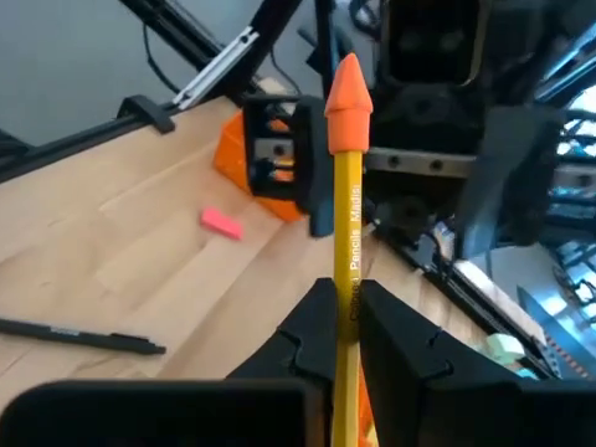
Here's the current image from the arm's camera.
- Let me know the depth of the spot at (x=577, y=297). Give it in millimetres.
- 4234 millimetres
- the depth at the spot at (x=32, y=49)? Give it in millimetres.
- 1418 millimetres
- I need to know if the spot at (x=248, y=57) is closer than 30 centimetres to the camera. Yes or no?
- no
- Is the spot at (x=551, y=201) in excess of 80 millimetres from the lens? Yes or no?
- yes
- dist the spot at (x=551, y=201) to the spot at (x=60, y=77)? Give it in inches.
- 65.7 inches
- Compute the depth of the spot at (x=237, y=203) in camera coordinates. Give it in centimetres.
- 49.4 centimetres
